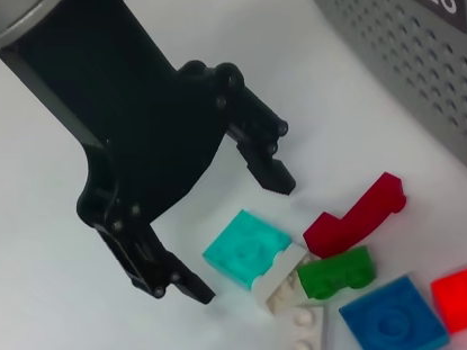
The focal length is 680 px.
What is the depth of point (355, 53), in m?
0.385
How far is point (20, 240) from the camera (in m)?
0.420
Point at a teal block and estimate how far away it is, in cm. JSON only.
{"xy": [247, 245], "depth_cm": 33.3}
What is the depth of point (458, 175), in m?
0.319
